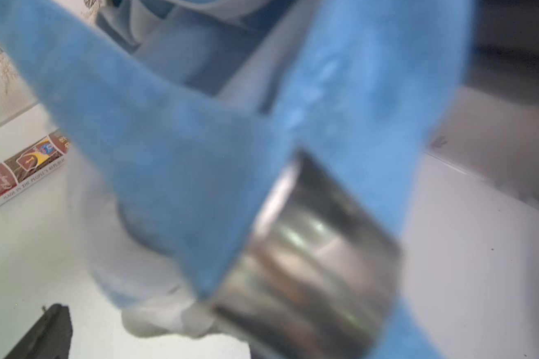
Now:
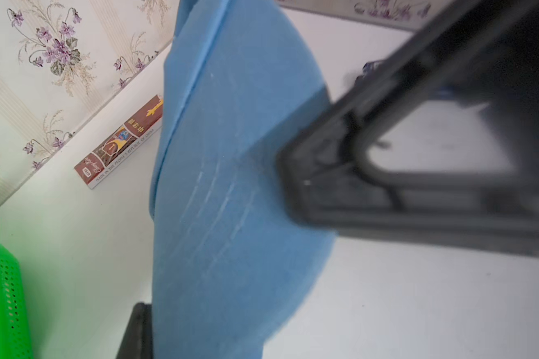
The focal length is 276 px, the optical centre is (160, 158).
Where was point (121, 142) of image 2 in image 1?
[42, 156]
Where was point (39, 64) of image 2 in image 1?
out of view
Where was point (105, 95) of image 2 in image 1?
[29, 98]
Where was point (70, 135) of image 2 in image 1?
out of view
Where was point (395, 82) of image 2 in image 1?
moved
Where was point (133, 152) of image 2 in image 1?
[55, 170]
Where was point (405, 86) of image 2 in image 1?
moved
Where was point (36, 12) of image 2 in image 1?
out of view
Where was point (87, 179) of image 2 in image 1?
out of view
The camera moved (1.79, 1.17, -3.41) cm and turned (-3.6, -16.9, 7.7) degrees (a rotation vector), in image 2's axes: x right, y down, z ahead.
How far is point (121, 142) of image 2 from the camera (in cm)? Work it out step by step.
In image 1: (42, 156)
Lens distortion: small
Without the rotation = (42, 156) rotated by (3.6, 16.9, -7.7) degrees = (129, 149)
Parallax in x = 129 - 121 = 8 px, too small to triangulate
Depth: about 45.3 cm
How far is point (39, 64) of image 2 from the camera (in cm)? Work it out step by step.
In image 1: out of view, so can't triangulate
Depth: about 46.5 cm
